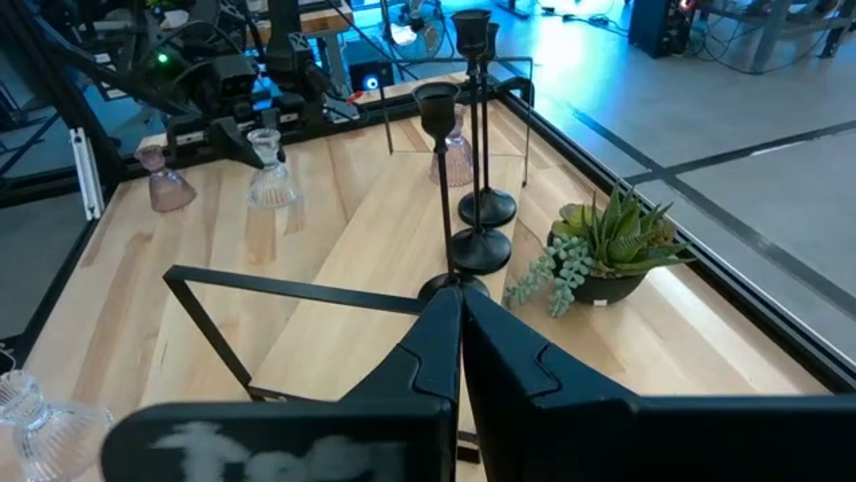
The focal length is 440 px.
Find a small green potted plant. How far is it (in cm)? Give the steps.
Pixel: (610, 243)
Edges: (518, 281), (672, 223)
Span in the image = sqrt((672 - 518)^2 + (281 - 223)^2) = 165 px
True span ≈ 15.6 cm
Depth = focal length * true span / span in the image = 440 * 15.6 / 165 = 41.6 cm
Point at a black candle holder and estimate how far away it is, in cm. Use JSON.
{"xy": [435, 95], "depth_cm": 36.1}
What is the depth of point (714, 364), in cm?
38.7
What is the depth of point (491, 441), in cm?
7.9
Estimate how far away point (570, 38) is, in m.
3.769
